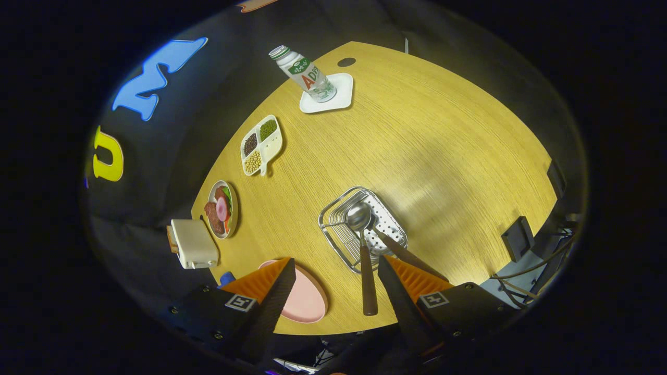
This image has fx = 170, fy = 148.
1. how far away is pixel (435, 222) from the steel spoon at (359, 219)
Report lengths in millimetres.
approximately 117 mm
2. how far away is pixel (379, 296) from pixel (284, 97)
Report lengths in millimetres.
approximately 587 mm
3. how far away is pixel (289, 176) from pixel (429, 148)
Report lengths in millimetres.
approximately 272 mm
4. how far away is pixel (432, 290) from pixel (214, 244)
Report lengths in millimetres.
approximately 621 mm
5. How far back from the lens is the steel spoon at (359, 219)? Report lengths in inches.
approximately 10.0 in
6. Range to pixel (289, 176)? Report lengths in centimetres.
approximately 34.4 cm
